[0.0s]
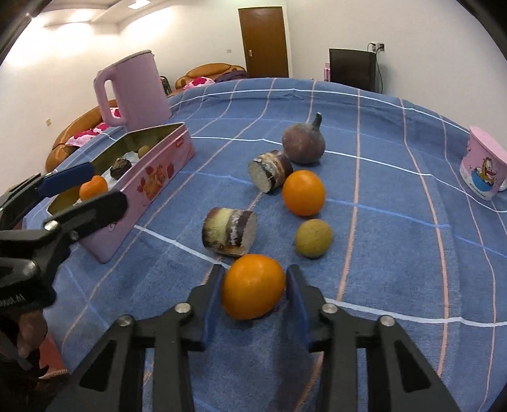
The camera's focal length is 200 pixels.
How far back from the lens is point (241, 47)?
315.1 cm.
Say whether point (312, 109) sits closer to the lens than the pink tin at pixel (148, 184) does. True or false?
False.
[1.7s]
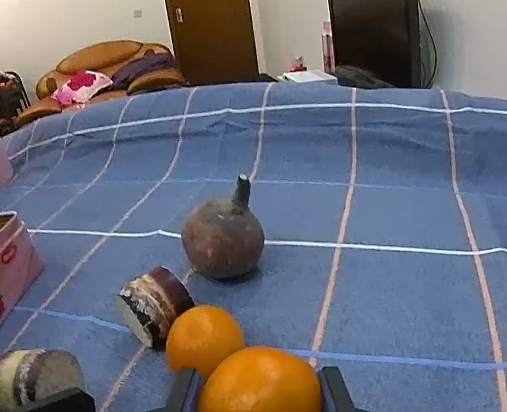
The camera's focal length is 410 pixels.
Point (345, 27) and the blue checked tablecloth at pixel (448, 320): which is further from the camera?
Point (345, 27).
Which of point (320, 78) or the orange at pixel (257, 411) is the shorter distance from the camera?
The orange at pixel (257, 411).
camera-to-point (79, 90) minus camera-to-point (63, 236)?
287.9 cm.
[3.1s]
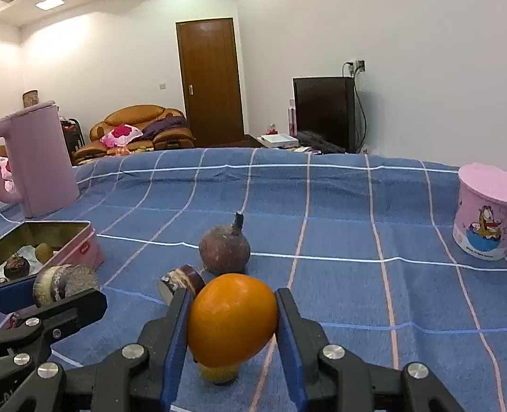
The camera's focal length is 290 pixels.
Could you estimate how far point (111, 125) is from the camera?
358.4 cm.
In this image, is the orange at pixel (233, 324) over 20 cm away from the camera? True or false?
False.
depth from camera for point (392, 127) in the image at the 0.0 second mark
26.4 cm.
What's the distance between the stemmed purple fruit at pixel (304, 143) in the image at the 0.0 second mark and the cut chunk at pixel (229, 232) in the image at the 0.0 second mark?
12.7 cm.
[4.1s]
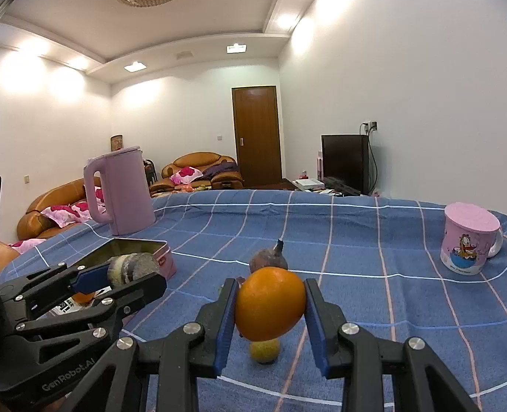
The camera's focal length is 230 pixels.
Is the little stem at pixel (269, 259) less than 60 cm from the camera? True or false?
True.
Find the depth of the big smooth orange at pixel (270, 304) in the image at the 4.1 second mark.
9.3 cm.
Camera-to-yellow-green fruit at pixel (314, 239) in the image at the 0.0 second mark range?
12.3 cm.
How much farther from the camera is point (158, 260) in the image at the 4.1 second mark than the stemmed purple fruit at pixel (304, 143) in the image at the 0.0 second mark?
9.9 cm.
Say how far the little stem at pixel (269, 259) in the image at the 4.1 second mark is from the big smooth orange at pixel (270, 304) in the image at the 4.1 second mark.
17.9 cm.
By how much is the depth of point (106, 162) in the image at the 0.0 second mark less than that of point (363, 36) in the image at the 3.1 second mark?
110.5 cm.
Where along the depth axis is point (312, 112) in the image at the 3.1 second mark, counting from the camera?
192.3 cm.
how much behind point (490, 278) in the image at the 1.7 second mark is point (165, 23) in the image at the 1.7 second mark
379.2 cm.
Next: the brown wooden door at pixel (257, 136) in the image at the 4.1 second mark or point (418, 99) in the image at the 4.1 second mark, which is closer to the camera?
Point (418, 99) in the image at the 4.1 second mark.
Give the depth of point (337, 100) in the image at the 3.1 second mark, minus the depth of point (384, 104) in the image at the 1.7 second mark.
121.1 cm.
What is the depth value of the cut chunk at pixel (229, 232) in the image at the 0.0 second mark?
12.2 cm.
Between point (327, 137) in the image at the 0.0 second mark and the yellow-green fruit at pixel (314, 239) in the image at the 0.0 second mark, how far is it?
20.1 cm.
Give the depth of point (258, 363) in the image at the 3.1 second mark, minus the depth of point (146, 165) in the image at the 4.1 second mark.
-373.2 cm.
